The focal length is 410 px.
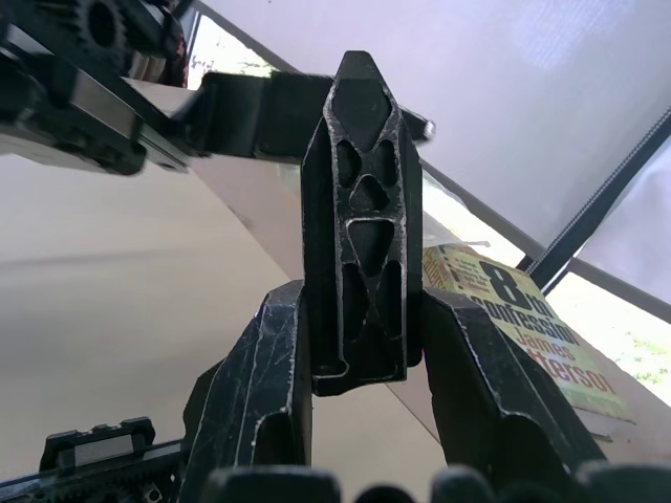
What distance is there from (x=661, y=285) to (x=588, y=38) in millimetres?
367

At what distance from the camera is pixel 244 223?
1.360 ft

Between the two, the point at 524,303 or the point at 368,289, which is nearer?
the point at 368,289

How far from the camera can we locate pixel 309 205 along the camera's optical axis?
0.297 feet

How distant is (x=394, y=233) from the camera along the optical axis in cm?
8.6

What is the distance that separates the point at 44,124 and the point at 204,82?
0.179 feet

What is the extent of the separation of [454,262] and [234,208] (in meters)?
0.236

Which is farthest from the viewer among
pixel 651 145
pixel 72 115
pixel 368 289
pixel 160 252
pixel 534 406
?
pixel 651 145

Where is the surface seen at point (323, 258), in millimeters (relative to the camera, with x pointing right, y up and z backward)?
(-2, -2, -89)

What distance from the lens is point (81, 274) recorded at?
27.5cm

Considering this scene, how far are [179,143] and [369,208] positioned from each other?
9.4 centimetres

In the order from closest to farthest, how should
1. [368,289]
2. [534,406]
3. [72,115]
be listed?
[534,406] → [368,289] → [72,115]

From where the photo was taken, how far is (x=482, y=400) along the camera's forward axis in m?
0.063

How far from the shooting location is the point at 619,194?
0.576 metres

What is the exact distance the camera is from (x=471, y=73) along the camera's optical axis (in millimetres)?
678

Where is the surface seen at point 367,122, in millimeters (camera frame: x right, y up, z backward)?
(7, 28, -89)

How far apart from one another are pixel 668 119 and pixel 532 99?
17.8cm

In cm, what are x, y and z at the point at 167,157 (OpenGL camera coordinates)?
(-6.5, 3.6, -15.8)

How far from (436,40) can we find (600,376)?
59.6 cm

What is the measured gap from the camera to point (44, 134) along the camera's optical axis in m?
0.116

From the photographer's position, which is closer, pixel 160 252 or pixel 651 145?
pixel 160 252

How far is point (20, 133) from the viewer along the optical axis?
11.7 cm

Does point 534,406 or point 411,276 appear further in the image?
point 411,276
